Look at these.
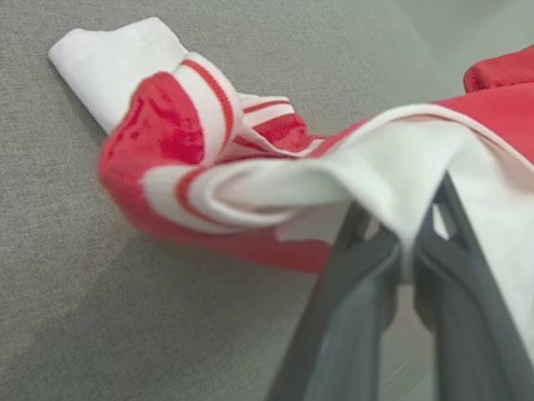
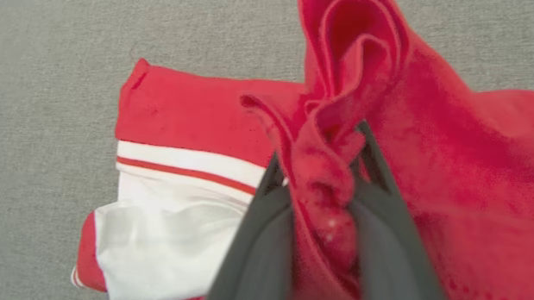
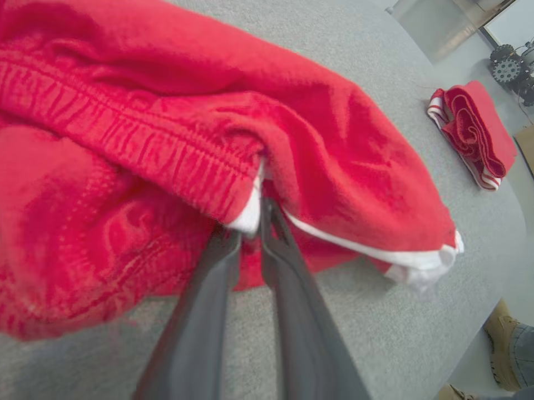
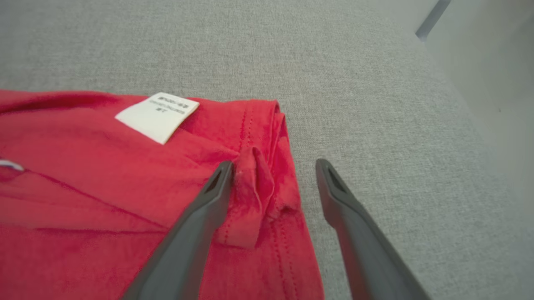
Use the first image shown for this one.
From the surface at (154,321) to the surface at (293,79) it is 24.5 cm.
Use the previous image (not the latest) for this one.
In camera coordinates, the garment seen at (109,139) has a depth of 8.2 cm.
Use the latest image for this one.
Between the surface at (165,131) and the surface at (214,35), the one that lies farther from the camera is the surface at (214,35).
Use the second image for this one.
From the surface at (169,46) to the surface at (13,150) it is 15.0 cm.
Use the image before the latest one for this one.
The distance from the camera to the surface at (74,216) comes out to 8.5 cm.
